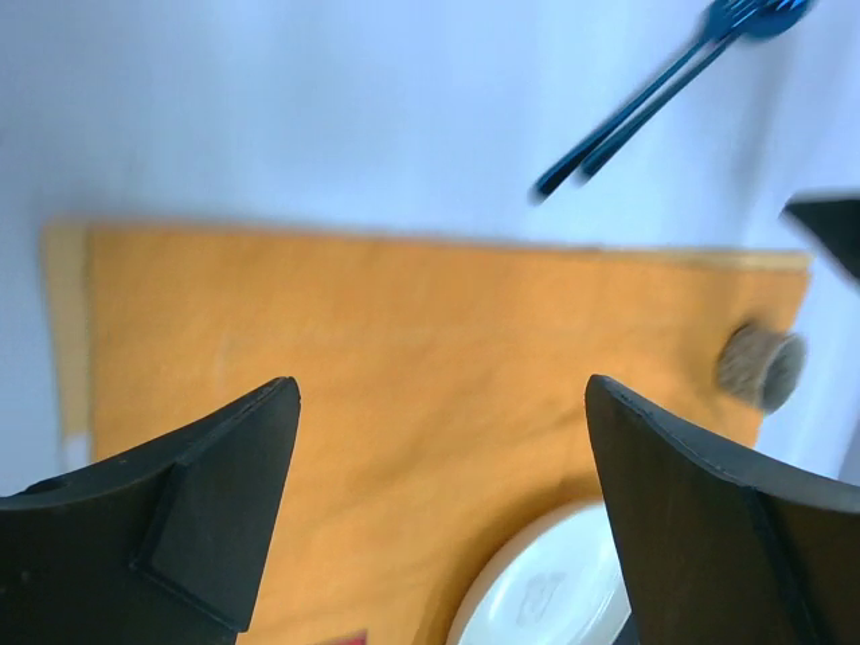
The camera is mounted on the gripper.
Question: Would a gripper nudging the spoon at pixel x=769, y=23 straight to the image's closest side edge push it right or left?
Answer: Right.

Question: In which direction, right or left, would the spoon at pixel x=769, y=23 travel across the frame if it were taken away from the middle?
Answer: Right.

